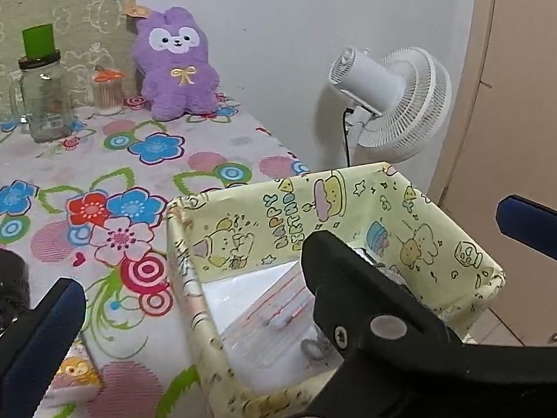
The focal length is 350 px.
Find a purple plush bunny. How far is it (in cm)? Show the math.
Position in the image: (170, 50)
Edge pixels: (142, 72), (207, 56)
Span in the image = √((207 - 142)² + (72 - 56)²) = 67 px
Actual span ≈ 11.6 cm
Distance from the camera = focal length · actual span / span in the image = 350 · 11.6 / 67 = 60.6 cm
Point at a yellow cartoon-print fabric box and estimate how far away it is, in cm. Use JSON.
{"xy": [230, 231], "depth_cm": 26.4}
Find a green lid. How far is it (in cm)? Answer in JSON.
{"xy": [39, 37], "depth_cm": 44.9}
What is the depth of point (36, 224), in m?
0.36
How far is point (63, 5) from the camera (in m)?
0.54
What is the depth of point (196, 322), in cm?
16.4
